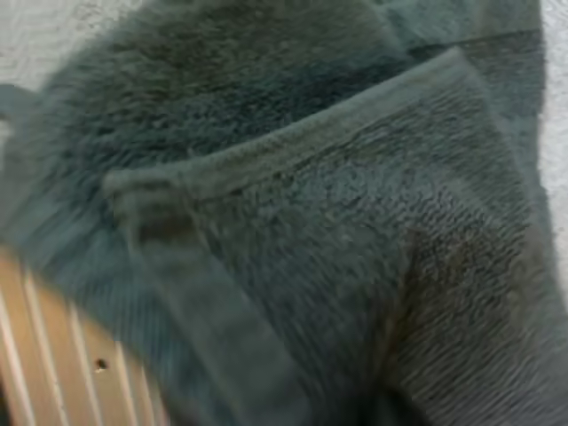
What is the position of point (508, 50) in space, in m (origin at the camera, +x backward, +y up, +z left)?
(-0.130, 0.041, -0.051)

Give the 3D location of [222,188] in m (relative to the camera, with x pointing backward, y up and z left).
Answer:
(-0.127, 0.008, 0.017)

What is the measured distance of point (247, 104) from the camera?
139 millimetres

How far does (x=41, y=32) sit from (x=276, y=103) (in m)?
0.106

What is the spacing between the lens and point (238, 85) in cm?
13.8

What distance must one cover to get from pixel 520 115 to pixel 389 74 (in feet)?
0.109

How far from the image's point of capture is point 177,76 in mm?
138

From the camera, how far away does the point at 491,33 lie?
0.129 m

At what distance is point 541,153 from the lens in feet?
0.461

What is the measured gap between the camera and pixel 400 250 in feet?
0.427

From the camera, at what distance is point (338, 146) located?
0.426ft

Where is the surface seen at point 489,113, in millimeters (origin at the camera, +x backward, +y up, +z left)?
(-133, 27, -47)

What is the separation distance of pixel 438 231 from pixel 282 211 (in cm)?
3.8

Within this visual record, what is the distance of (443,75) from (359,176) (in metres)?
0.032

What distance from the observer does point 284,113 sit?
140 mm

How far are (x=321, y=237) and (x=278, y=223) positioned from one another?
1.1 centimetres

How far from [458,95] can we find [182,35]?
0.228 feet

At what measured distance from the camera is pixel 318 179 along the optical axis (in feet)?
0.424
